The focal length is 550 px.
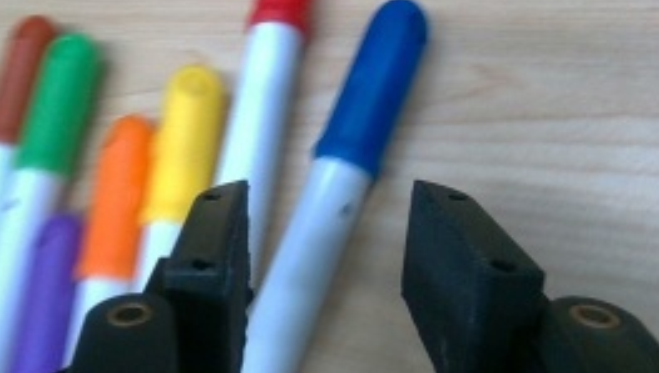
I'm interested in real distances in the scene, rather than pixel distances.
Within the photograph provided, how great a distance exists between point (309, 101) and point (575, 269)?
0.078m

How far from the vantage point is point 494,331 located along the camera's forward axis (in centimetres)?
7.4

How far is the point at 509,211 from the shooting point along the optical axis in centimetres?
13.2

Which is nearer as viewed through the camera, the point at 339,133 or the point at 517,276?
the point at 517,276

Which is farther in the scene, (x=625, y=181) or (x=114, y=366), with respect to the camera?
(x=625, y=181)

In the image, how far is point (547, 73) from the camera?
141 millimetres

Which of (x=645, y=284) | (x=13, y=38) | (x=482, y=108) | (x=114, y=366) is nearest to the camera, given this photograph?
(x=114, y=366)

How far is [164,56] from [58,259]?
7.1cm

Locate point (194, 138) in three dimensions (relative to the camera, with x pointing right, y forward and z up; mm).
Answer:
(-36, 142, 13)

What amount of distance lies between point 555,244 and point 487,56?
2.01 inches

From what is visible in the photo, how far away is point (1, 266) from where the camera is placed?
143 mm

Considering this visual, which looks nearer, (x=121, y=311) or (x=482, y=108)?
(x=121, y=311)

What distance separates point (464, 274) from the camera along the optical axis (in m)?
0.078

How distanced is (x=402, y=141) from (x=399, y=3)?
35 millimetres

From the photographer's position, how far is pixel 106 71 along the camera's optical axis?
17.4 centimetres

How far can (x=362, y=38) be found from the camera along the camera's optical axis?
14.3cm

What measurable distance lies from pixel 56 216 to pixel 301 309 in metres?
0.076

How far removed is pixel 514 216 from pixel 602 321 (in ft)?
0.200

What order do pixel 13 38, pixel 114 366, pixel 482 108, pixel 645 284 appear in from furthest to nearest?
pixel 13 38 > pixel 482 108 > pixel 645 284 > pixel 114 366

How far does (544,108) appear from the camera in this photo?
0.454 feet

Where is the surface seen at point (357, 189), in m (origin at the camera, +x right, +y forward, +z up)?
(0.006, 0.129, -0.001)

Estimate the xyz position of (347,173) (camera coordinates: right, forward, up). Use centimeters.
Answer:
(0.4, 12.9, 0.3)

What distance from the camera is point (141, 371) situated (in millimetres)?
58
